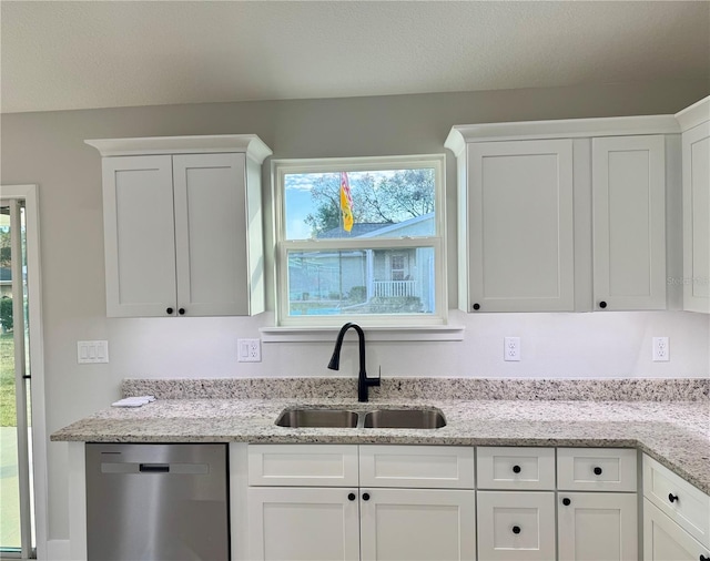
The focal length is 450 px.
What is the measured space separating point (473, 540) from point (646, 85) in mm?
2307

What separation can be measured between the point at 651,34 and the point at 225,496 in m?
2.63

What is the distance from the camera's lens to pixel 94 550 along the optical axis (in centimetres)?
189

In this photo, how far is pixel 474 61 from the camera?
2102 mm

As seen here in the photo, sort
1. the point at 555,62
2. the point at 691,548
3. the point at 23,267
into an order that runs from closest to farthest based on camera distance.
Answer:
the point at 691,548 < the point at 555,62 < the point at 23,267

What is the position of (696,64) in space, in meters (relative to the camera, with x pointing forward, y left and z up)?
(2.15, -1.62, 1.02)

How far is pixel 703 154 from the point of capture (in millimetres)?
1888

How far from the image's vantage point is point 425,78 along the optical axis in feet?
7.34

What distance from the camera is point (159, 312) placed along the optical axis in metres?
2.18

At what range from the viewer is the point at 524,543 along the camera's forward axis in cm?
179

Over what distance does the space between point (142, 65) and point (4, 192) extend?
43.9 inches

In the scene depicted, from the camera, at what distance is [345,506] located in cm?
183

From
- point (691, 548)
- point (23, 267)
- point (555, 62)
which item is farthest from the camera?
point (23, 267)

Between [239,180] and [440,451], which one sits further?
[239,180]

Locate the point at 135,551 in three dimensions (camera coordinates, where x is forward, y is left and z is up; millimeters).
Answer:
(1881, 908, -1124)

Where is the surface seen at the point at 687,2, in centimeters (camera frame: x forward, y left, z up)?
(173, -126, 106)

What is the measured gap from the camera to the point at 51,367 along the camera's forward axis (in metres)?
2.49

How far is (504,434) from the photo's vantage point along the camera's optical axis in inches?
71.2

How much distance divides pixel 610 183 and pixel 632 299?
53 cm

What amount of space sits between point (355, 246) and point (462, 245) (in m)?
0.57

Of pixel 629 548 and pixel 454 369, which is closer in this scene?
pixel 629 548

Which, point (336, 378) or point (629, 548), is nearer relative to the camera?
point (629, 548)

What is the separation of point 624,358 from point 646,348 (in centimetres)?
12
